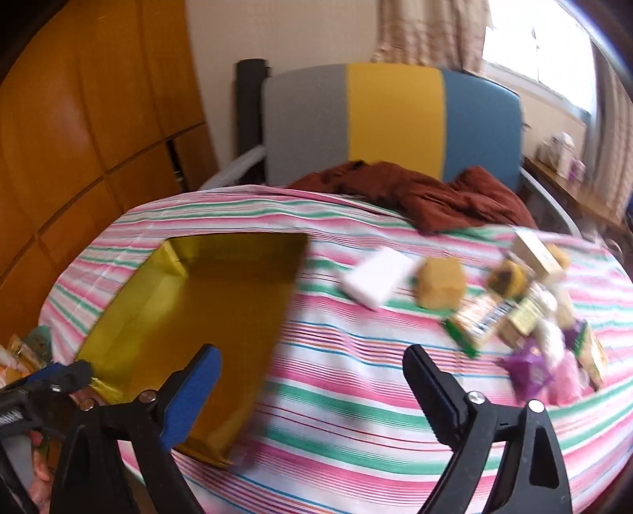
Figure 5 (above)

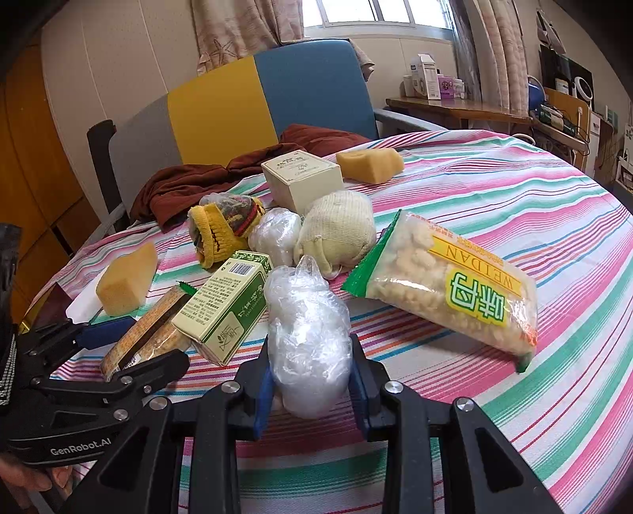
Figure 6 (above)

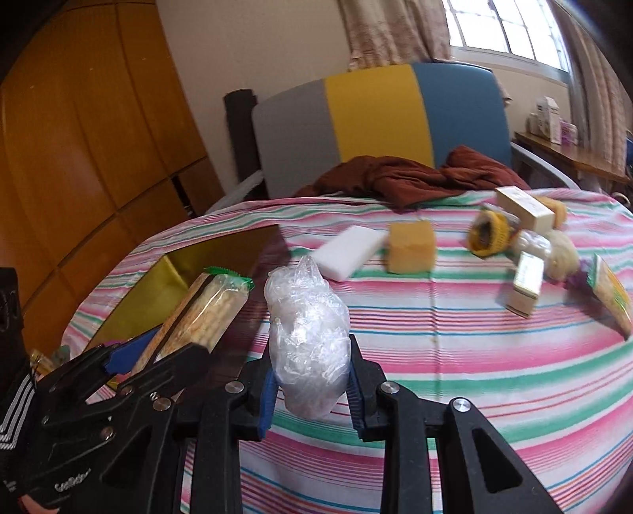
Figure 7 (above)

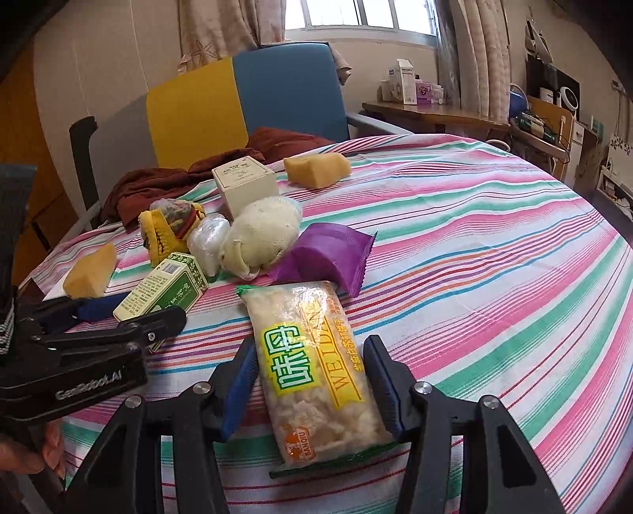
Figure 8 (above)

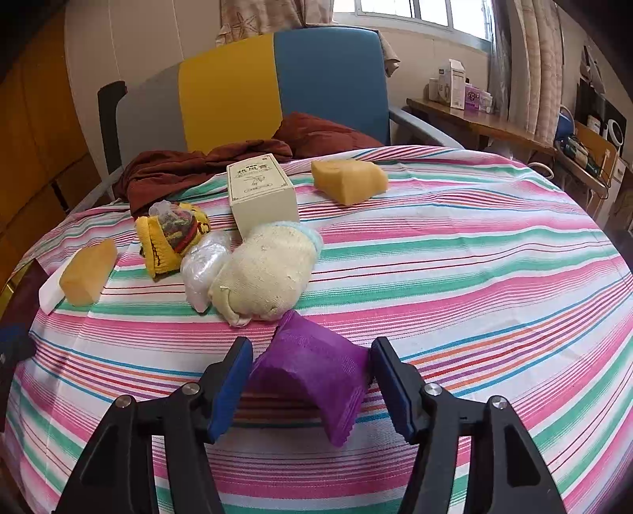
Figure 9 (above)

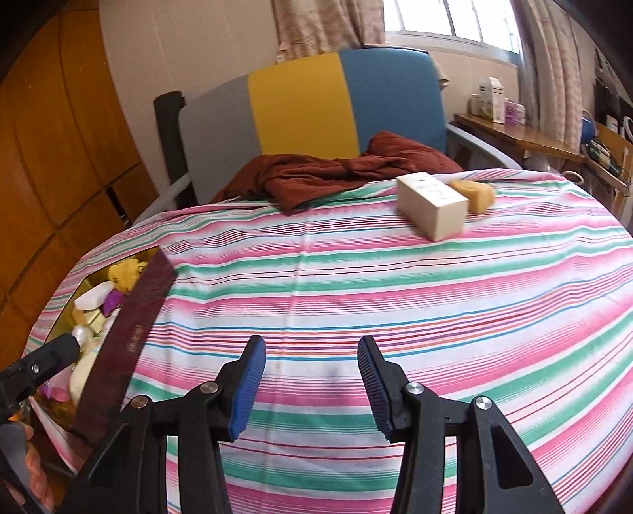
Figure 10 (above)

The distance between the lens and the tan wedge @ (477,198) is 27.2 cm.
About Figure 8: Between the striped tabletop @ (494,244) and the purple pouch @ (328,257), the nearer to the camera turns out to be the purple pouch.
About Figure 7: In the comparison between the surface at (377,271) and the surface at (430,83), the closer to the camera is the surface at (377,271).
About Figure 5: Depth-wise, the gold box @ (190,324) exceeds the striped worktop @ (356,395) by 8.8 cm.
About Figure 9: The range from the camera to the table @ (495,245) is 17.9 cm.
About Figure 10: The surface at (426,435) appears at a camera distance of 5.2 cm.
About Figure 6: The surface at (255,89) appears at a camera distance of 66.7 cm.
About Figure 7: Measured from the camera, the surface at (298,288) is 11.2 cm away.
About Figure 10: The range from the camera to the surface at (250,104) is 77.1 cm.
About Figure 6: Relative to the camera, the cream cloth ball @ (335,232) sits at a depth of 14.8 cm.
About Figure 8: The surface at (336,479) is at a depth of 7.5 cm.
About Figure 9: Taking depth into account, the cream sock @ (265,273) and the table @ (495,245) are 20.5 cm apart.
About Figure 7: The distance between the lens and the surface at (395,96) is 71.1 cm.
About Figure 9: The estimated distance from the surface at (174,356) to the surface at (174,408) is 9.0 cm.
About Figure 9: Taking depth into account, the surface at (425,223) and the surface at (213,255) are 18.6 cm apart.
